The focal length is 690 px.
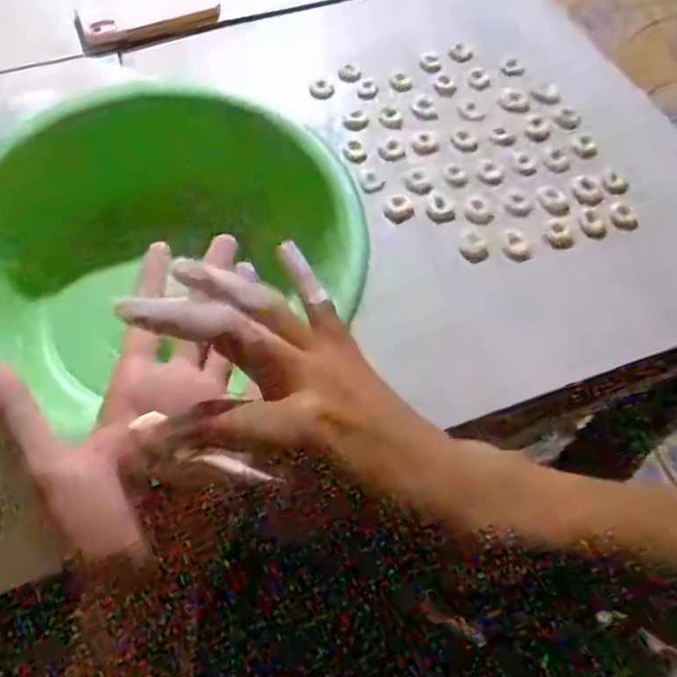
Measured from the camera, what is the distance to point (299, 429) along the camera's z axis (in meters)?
0.254

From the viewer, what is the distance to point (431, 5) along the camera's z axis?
0.674 meters

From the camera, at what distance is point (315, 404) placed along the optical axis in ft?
0.834

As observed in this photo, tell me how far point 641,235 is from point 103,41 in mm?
549

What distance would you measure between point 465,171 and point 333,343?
0.361 m

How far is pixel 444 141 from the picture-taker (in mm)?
632

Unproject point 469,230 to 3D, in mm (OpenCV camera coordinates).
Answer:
(111, -98, 580)

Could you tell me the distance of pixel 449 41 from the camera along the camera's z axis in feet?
2.250

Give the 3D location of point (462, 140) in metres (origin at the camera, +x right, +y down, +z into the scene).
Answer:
(0.117, -0.192, 0.629)

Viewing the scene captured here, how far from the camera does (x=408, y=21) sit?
67.9cm

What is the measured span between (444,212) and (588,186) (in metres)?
0.138

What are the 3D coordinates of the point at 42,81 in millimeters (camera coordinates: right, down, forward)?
(-310, -274, 667)

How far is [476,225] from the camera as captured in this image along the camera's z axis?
1.939ft

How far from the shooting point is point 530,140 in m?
0.629

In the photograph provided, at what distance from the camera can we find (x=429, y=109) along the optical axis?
659mm
